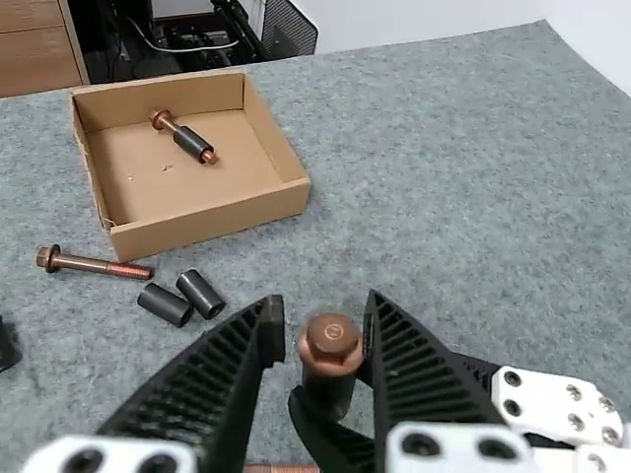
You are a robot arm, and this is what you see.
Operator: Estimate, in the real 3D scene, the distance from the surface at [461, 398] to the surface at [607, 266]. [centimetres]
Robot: 37.9 cm
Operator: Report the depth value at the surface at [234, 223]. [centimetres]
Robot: 35.6 cm
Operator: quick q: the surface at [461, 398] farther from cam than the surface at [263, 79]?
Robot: nope
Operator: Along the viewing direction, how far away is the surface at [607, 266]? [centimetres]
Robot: 38.8 cm
